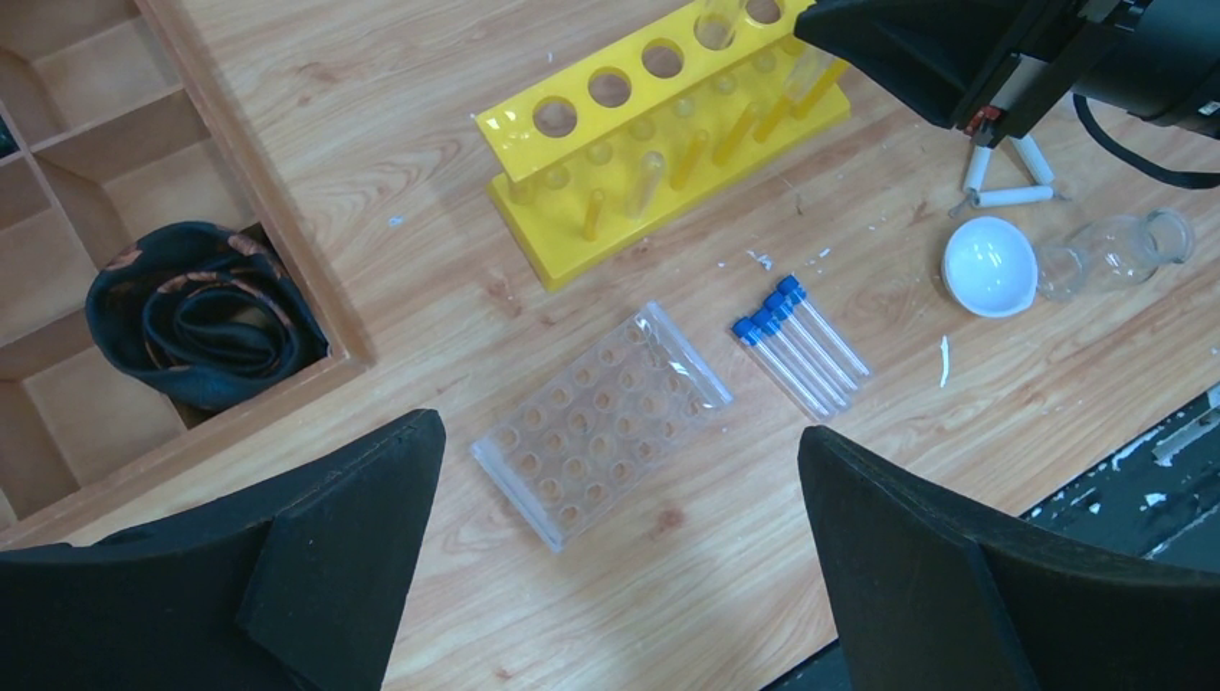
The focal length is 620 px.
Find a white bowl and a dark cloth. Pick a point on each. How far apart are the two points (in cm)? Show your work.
White bowl: pixel (990, 267), depth ≈ 40.1 cm
Dark cloth: pixel (202, 317), depth ≈ 31.2 cm
Gap in the image plane ≈ 45.5 cm
Depth gap = 40.1 - 31.2 = 8.9 cm
Total distance = √(gap in the image plane² + depth gap²) = √(45.5² + 8.9²) = 46.4 cm
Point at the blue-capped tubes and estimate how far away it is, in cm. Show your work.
Pixel: (797, 333)
Opposite edges: (770, 295), (851, 394)
Span in pixels = √((851 - 770)² + (394 - 295)²) = 128 px
True span ≈ 8.3 cm
Distance from the camera = focal length · true span / span in pixels = 620 · 8.3 / 128 = 40.2 cm
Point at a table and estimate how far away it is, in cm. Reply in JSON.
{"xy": [358, 117], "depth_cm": 38.3}
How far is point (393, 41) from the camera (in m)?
0.391
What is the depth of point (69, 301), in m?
0.349
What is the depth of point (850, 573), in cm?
11.4
